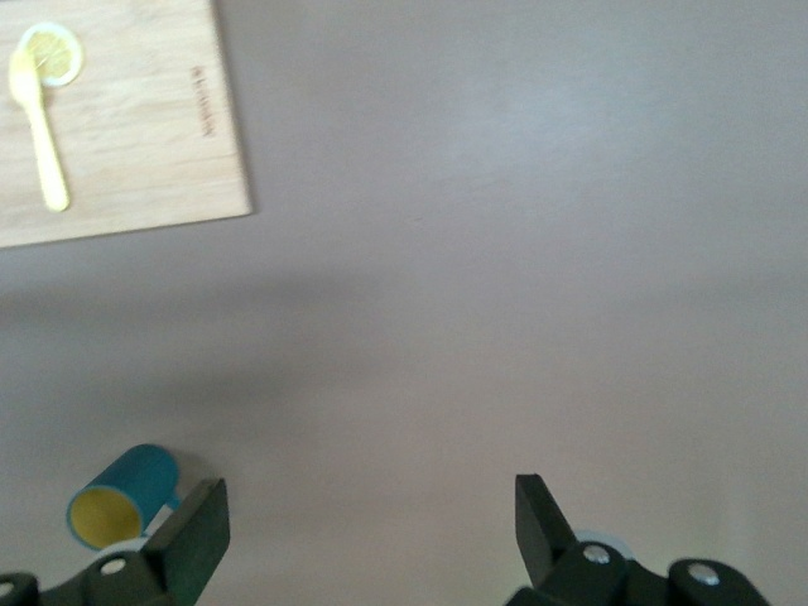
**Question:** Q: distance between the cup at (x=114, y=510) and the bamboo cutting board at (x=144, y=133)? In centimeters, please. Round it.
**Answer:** 42

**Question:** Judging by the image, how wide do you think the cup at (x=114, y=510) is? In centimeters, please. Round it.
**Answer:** 8

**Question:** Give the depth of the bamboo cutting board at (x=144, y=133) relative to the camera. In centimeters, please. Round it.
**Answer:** 52

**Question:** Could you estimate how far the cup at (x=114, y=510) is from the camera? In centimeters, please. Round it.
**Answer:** 54

